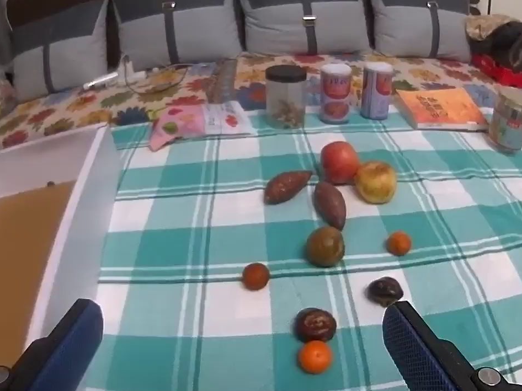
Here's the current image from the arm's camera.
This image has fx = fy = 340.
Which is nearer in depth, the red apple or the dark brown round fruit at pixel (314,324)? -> the dark brown round fruit
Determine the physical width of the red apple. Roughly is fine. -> about 6 cm
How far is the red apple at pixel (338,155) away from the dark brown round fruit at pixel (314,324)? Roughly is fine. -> about 27 cm
